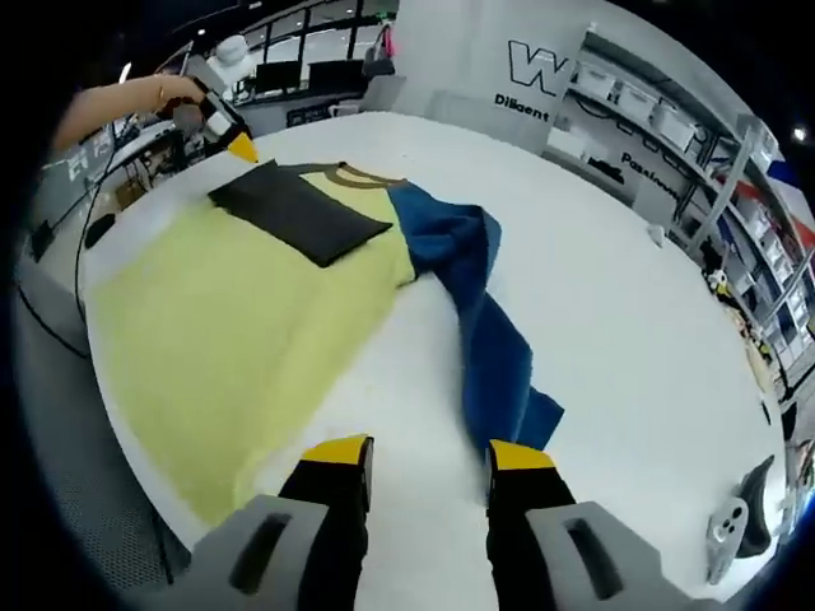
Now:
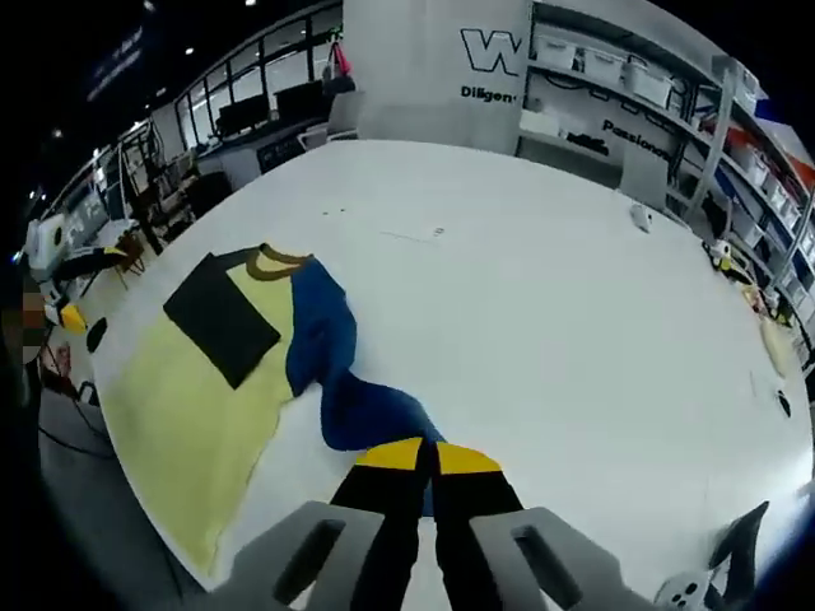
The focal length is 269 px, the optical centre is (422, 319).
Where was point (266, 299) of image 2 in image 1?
[358, 200]
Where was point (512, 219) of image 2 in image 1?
[565, 204]
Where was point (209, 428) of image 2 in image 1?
[277, 306]
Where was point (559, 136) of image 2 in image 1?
[581, 159]
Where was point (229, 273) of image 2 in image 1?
[304, 176]
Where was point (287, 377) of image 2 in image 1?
[410, 258]
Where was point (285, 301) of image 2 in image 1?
[384, 204]
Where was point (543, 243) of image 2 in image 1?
[591, 227]
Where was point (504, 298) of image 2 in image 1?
[576, 252]
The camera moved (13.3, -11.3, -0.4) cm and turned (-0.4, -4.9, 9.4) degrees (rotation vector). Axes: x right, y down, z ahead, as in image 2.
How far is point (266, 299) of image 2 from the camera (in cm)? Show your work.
In image 1: (358, 200)
Lens distortion: too large to triangulate
Depth by eye ≈ 31.8 cm
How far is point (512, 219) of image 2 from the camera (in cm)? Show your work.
In image 1: (565, 204)
Lens distortion: too large to triangulate
Depth by eye ≈ 45.2 cm
